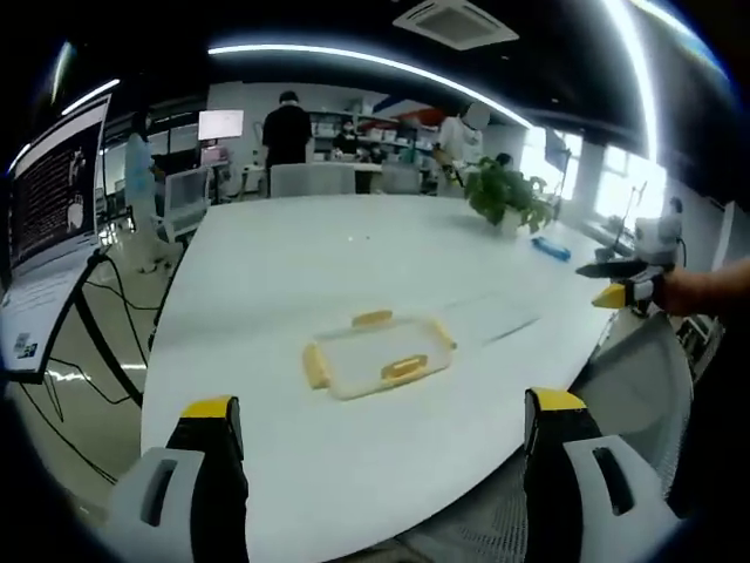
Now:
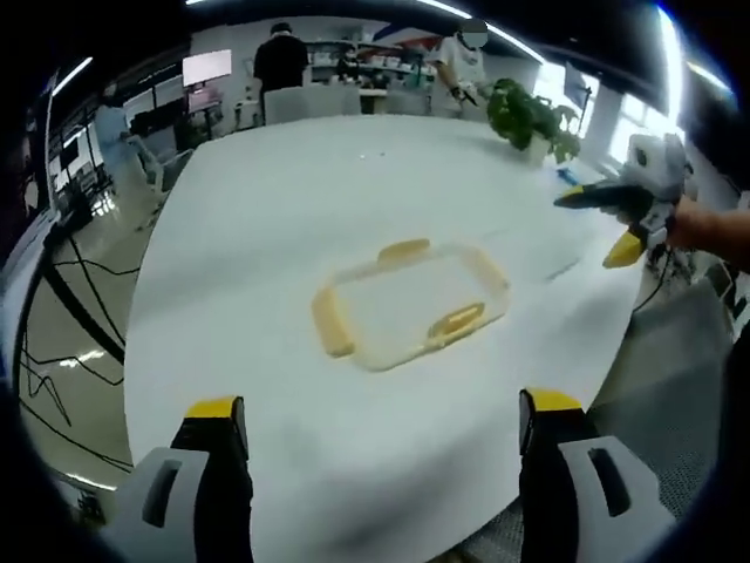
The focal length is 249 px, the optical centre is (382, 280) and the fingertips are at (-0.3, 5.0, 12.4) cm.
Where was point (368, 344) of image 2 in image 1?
[339, 381]
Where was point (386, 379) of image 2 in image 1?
[349, 405]
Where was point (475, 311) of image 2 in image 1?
[417, 361]
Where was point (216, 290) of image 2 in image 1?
[225, 336]
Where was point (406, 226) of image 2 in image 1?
[377, 300]
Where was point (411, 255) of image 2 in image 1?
[378, 323]
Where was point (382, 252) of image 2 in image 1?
[354, 320]
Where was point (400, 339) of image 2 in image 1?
[362, 378]
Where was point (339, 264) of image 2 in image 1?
[321, 326]
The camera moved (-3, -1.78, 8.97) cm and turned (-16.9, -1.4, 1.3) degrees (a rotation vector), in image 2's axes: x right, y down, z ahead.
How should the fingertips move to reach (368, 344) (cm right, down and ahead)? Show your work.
Match in image 1: (339, 381)
Lens distortion: too large to triangulate
Depth ≈ 20.5 cm
Right of the camera = (x − centre x) × depth / focal length = (368 − 382) × 20.5 / 249 = -1.2 cm
Down from the camera = (y − centre y) × depth / focal length = (344 − 280) × 20.5 / 249 = 5.3 cm
From the fingertips = (right, down, depth) − fingertips = (-1.2, 5.3, 20.5) − (-0.3, 5.0, 12.4) = (-0.9, 0.3, 8.1) cm
Would closing now pinch that exact spot? no
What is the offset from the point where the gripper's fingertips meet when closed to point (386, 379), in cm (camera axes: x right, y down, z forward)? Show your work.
Match in image 1: (349, 405)
Lens distortion: too large to triangulate
Depth ≈ 18.6 cm
Right of the camera ≈ 0.3 cm
Down from the camera ≈ 7.8 cm
From the fingertips = (right, down, depth) − fingertips = (0.3, 7.8, 18.6) − (-0.3, 5.0, 12.4) = (0.6, 2.8, 6.2) cm
Would closing now pinch that exact spot? no
